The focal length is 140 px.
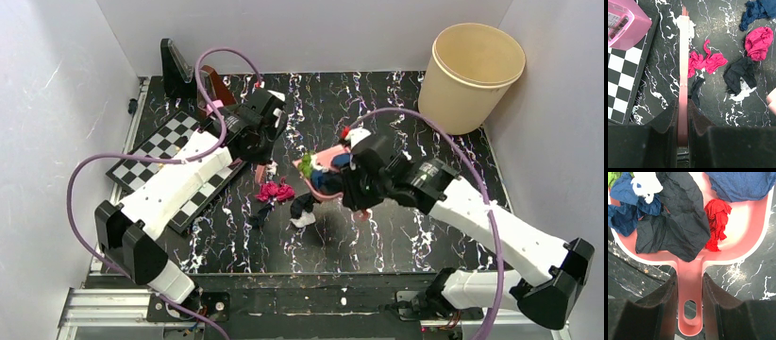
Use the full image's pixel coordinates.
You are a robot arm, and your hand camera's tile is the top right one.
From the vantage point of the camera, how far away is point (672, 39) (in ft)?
1.04

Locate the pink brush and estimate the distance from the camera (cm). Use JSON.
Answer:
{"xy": [683, 70], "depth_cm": 14.8}

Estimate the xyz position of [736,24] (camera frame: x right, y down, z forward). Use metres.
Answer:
(0.098, -0.128, 0.302)

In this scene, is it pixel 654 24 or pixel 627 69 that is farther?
pixel 627 69

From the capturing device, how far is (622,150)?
0.095 feet

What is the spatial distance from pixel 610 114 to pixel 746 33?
39.7 cm

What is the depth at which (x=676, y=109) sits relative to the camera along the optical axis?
0.11 meters

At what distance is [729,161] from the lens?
0.03 metres

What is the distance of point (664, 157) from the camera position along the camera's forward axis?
0.06 metres

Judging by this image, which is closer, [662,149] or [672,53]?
[662,149]

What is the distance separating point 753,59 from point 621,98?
13.08 inches

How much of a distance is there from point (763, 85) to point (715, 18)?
194mm

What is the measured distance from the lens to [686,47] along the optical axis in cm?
14.8

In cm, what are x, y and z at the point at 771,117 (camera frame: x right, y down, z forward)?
(20.3, 8.6, 35.9)

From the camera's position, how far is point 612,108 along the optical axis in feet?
1.17

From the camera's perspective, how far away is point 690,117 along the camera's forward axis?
91 mm

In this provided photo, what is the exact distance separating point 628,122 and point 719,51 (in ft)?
1.05

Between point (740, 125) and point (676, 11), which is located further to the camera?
point (740, 125)
